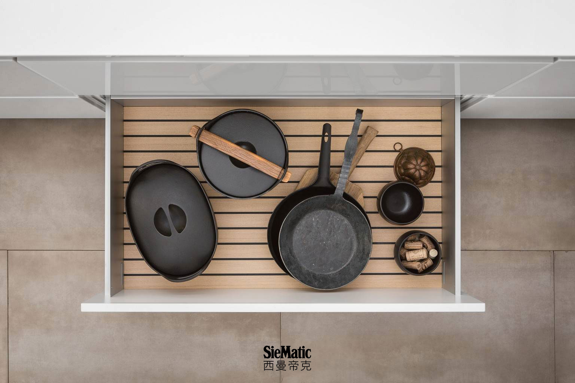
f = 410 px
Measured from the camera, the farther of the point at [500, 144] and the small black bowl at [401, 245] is the point at [500, 144].
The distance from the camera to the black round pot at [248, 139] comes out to 101 cm.
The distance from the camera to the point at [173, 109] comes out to 107 cm.
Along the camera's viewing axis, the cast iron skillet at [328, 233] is 99 cm out.
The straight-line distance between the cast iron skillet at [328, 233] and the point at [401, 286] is 25 cm.
